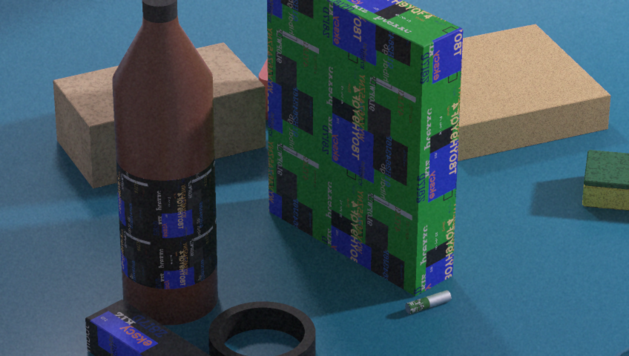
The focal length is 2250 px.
1. Okay, the bottle at (166, 171) versus the box at (524, 93): which one's closer to the camera?
The bottle.
2. Okay, the spot at (65, 26) versus the spot at (310, 205): which one's closer to the camera?
The spot at (310, 205).
3. Okay, the spot at (621, 39) versus the battery at (428, 302): which one's closer to the camera?
The battery at (428, 302).
4. What's the depth of the spot at (495, 294) in this frame in m? Roughly is fine.
2.1 m.
5. Need depth of the spot at (425, 172) from the camera. Report lengths in m. Roughly is fine.
2.0 m.
6. I'd like to know the distance between the battery at (428, 302) and the bottle at (166, 171). Report lengths in m. Roughly is fine.
0.3 m.
